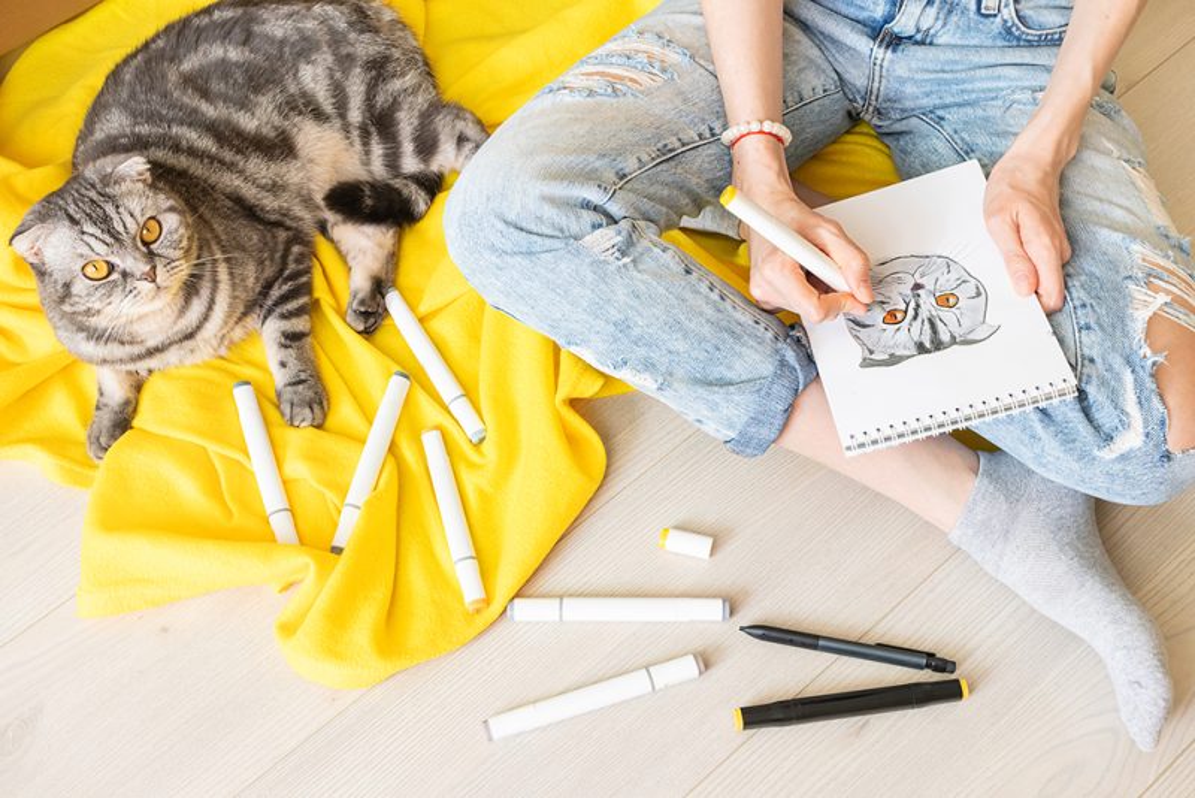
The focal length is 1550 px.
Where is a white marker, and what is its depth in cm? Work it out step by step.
Location: (617, 608)
Edge pixels: (507, 608), (728, 608)
Size in pixels = 728 - 507 = 221 px
Actual size ≈ 15.3 cm
Depth = focal length * actual size / size in pixels = 1550 * 15.3 / 221 = 107.3 cm
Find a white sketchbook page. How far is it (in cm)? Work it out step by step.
Location: (958, 365)
Edge pixels: (928, 431), (937, 174)
Size in pixels = sqrt((937 - 928)^2 + (431 - 174)^2) = 257 px
Actual size ≈ 16.2 cm
Depth = focal length * actual size / size in pixels = 1550 * 16.2 / 257 = 97.7 cm
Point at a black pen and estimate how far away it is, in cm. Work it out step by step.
Location: (855, 649)
Edge pixels: (740, 628), (953, 667)
Size in pixels = sqrt((953 - 740)^2 + (667 - 628)^2) = 217 px
Actual size ≈ 14.5 cm
Depth = focal length * actual size / size in pixels = 1550 * 14.5 / 217 = 103.6 cm
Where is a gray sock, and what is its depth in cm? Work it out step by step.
Location: (1067, 579)
Edge pixels: (980, 456), (1168, 710)
Size in pixels = sqrt((1168 - 980)^2 + (710 - 456)^2) = 316 px
Actual size ≈ 20.6 cm
Depth = focal length * actual size / size in pixels = 1550 * 20.6 / 316 = 101.0 cm
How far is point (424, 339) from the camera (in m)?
1.166
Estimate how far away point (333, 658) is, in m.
1.050
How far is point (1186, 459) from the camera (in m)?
0.956
